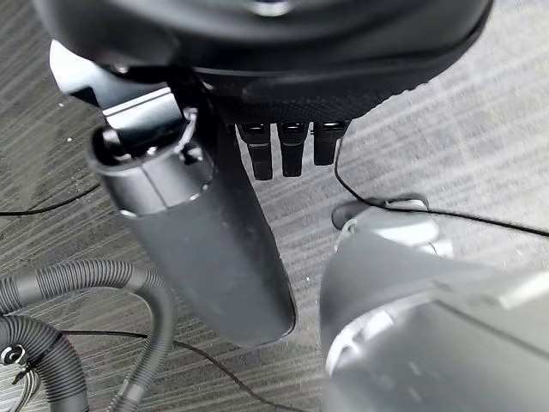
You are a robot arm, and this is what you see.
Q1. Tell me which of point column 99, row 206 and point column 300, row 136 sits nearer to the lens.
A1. point column 300, row 136

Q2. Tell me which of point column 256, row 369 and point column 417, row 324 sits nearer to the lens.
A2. point column 417, row 324

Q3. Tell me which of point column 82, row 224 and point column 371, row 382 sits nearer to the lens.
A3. point column 371, row 382

